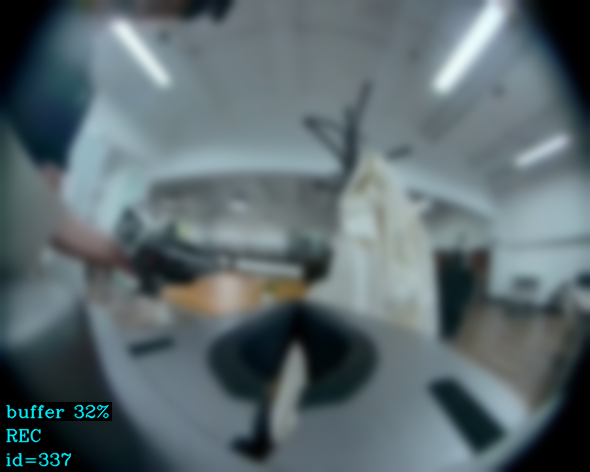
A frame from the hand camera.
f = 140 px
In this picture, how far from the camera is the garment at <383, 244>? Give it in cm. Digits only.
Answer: 22
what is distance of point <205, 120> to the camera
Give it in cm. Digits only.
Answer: 193
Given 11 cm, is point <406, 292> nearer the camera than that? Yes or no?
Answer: no
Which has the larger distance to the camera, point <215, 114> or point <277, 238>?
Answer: point <277, 238>
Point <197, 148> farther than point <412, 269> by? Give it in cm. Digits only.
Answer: 170
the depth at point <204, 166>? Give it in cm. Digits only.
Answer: 186
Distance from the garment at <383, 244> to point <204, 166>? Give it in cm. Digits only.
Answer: 256
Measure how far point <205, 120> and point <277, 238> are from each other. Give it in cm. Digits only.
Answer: 565
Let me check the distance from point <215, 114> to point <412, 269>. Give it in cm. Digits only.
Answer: 339
